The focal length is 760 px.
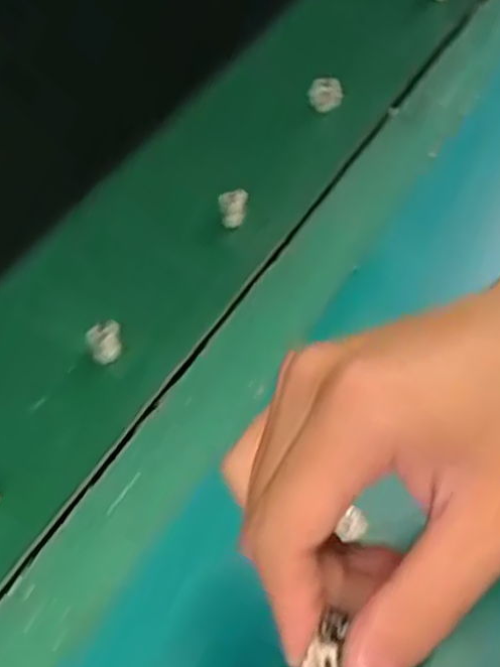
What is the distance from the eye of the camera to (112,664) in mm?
363

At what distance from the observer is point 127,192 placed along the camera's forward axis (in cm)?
107.6

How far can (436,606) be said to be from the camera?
197mm

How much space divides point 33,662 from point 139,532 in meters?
0.077

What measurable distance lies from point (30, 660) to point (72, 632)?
0.022 metres

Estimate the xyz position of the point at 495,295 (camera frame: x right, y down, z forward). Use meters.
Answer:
(0.080, -0.012, 0.249)

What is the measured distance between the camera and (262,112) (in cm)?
94.4

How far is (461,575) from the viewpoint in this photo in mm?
199

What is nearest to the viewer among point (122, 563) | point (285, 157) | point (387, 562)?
point (387, 562)

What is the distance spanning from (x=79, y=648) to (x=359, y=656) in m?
0.214

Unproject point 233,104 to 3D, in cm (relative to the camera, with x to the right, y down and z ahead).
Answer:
(-2.0, -28.3, 96.0)

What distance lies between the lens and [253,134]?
0.967m

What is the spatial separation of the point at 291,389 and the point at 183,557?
196 millimetres

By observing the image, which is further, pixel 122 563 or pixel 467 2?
pixel 467 2

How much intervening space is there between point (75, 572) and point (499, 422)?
0.241m

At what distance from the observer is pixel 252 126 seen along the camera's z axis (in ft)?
3.157

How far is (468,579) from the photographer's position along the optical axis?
0.655ft

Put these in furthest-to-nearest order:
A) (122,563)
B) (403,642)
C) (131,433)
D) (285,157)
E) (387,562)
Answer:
(285,157) > (131,433) > (122,563) > (387,562) > (403,642)

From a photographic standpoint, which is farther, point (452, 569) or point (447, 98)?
point (447, 98)

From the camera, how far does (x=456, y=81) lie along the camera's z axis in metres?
0.650

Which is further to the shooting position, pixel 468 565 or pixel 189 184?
pixel 189 184

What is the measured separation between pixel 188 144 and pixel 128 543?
729mm

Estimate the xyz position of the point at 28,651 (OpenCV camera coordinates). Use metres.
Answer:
(-0.105, 0.151, 0.359)
